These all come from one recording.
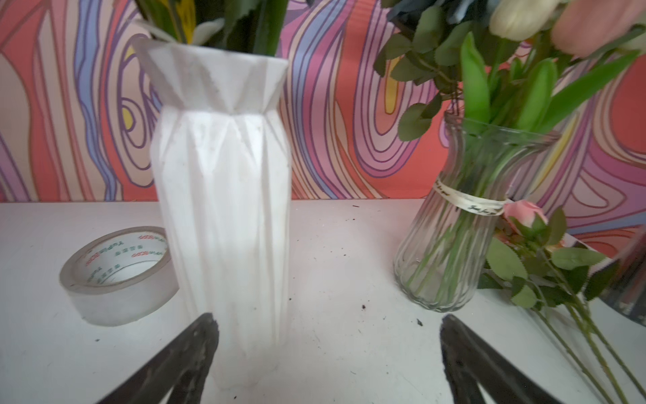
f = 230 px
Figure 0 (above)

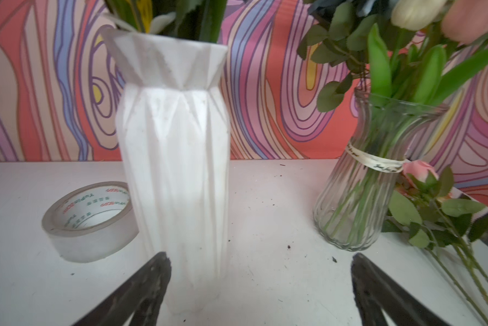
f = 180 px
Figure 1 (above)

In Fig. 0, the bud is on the right.
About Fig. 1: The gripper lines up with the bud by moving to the right.
